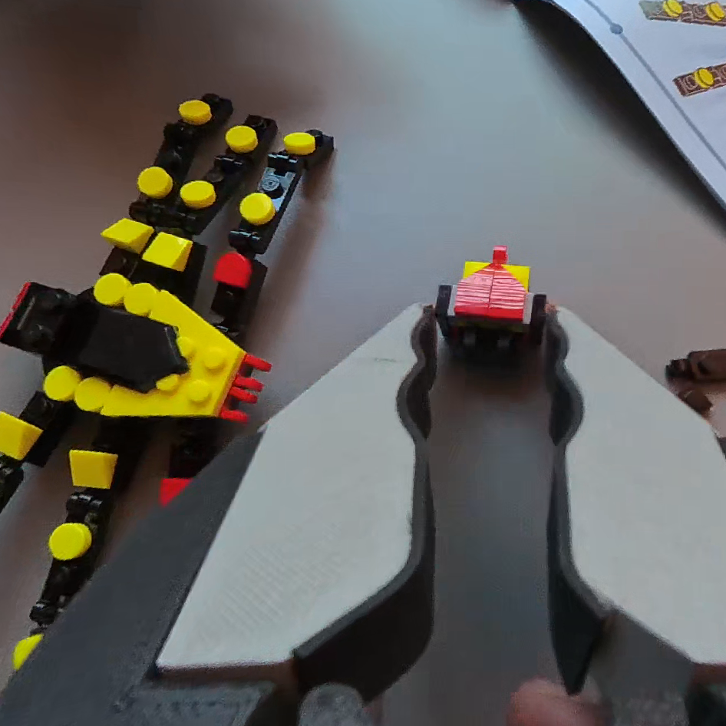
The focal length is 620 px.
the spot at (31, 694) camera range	6.8 centimeters
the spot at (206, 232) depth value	18.6 centimeters
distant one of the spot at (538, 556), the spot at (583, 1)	The spot at (583, 1)
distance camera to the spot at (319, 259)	17.6 centimeters
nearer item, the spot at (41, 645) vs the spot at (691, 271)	The spot at (41, 645)
